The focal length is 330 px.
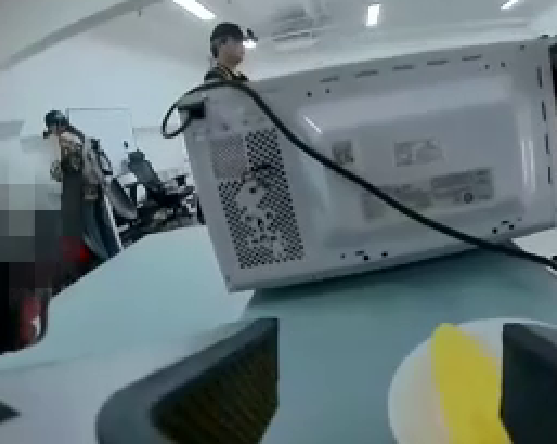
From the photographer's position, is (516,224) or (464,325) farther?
(516,224)

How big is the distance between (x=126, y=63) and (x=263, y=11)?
206.4 cm

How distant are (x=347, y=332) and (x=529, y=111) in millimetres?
297

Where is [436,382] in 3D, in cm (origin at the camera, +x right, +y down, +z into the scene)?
(10.0, 11.6, 20.3)

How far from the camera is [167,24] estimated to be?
4457 mm

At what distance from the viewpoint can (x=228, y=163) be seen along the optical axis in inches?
14.54

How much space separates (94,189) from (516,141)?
132.43 inches

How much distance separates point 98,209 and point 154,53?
2.938 metres

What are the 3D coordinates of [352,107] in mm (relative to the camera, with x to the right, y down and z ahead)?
(69, -113, 306)

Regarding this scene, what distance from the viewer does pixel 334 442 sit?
0.664 feet

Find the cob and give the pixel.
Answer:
(473,429)

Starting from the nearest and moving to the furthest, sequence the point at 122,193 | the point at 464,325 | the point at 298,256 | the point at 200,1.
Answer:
the point at 464,325, the point at 298,256, the point at 122,193, the point at 200,1

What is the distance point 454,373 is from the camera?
195 millimetres

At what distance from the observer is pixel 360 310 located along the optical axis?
0.337 meters

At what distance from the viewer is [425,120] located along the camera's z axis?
27.9cm

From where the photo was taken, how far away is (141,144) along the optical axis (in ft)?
15.190

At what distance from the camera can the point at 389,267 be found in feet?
1.290

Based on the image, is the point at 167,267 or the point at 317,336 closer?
the point at 317,336
